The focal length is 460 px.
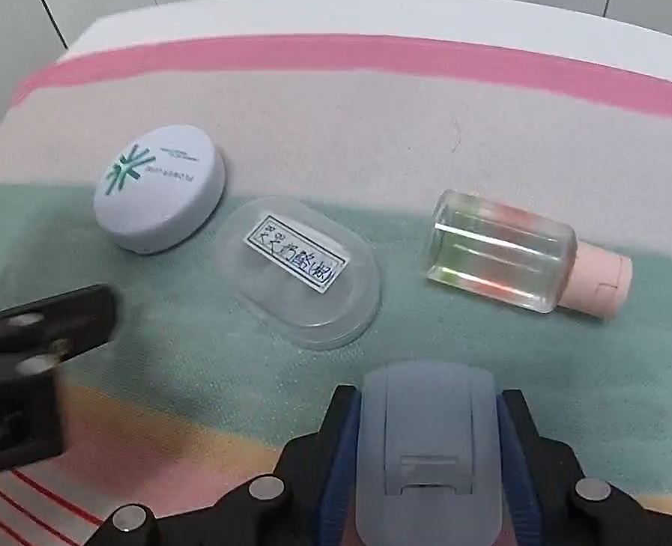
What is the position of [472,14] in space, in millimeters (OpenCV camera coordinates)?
(70, -147, 223)

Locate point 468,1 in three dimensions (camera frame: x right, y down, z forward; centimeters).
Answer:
(7.1, -16.2, 23.1)

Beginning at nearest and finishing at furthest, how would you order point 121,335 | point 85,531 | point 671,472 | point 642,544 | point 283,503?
point 642,544 → point 283,503 → point 671,472 → point 85,531 → point 121,335

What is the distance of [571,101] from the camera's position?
17.8cm

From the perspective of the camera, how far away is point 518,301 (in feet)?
0.427

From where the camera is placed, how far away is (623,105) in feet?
0.569

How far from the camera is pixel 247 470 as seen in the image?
0.126 meters

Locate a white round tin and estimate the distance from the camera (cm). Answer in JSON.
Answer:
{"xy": [162, 196], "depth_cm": 16.3}

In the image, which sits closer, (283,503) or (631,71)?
(283,503)

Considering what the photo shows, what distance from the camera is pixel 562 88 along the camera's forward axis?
183mm

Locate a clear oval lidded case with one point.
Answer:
(308, 269)

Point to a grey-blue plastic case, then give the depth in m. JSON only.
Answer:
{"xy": [425, 471], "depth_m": 0.107}

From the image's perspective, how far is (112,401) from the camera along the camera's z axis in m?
0.144

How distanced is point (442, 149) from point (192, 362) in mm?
120

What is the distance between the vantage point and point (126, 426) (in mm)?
139

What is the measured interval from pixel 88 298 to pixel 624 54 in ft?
0.878

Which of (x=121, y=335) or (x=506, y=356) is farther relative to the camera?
(x=121, y=335)

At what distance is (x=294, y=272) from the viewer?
14.9 cm

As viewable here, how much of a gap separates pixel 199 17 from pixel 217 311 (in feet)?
0.730

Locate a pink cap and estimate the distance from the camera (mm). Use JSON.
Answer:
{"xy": [597, 281], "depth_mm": 115}

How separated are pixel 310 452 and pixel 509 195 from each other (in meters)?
0.114
